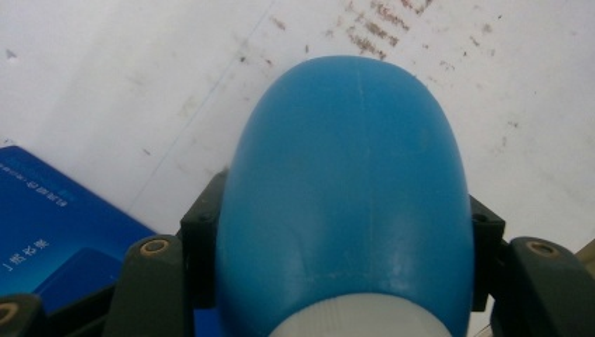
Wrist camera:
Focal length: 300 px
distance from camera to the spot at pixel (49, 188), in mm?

207 mm.

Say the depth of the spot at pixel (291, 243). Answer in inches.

2.5 in.

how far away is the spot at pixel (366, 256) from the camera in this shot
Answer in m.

0.061 m.

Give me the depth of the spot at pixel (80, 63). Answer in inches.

8.1 in.

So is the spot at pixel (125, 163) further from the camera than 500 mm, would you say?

No.

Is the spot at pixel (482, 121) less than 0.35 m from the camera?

Yes.

